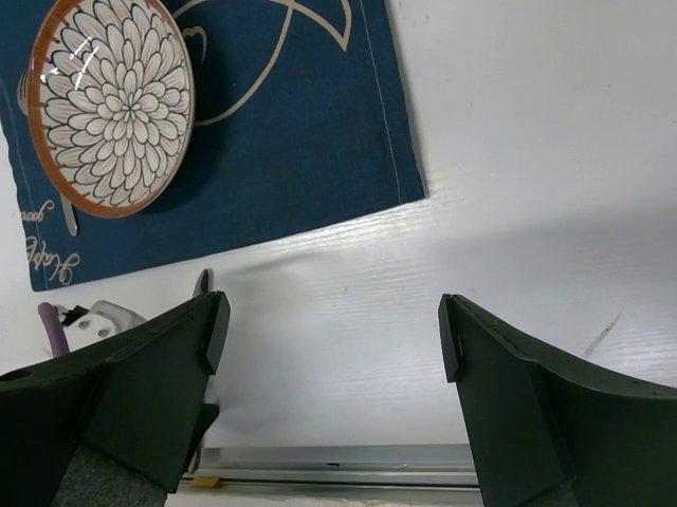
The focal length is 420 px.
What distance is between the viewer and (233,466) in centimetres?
41.6

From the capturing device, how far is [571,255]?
0.907 feet

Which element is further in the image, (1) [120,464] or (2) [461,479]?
(2) [461,479]

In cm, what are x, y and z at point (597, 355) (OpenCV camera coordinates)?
(16.9, 7.1, 27.9)

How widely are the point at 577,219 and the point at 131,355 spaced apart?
0.273 metres

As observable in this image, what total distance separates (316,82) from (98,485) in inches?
11.94

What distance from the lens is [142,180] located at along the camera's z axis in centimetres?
39.1

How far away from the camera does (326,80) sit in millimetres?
322

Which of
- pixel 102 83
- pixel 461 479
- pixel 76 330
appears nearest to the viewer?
pixel 76 330

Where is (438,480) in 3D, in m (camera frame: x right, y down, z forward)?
(0.073, 0.187, 0.334)

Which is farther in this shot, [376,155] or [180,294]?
[180,294]

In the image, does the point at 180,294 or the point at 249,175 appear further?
the point at 180,294

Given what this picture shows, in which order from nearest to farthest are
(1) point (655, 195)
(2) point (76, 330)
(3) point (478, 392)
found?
1. (3) point (478, 392)
2. (1) point (655, 195)
3. (2) point (76, 330)

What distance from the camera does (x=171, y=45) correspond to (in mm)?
356

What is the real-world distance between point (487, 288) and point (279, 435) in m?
0.236

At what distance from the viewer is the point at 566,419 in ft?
0.219

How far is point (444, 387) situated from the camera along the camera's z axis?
0.321 metres

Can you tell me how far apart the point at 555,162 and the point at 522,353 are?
224 millimetres

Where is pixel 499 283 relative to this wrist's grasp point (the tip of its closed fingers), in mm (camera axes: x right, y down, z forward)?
(114, 5, 147)

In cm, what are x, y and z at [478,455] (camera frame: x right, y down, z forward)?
(3.6, 5.6, 11.3)

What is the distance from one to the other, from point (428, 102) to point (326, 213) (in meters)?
0.114

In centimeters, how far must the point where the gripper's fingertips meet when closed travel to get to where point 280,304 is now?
22.6

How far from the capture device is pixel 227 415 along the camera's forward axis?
40.7 cm

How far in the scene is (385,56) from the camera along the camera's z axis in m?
0.302

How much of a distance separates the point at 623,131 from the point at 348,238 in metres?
0.199

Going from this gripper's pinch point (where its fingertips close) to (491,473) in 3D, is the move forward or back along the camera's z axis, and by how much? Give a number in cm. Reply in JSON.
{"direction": "back", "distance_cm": 4.7}

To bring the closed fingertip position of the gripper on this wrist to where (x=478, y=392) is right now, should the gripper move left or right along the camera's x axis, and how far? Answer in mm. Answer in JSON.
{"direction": "right", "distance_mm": 41}
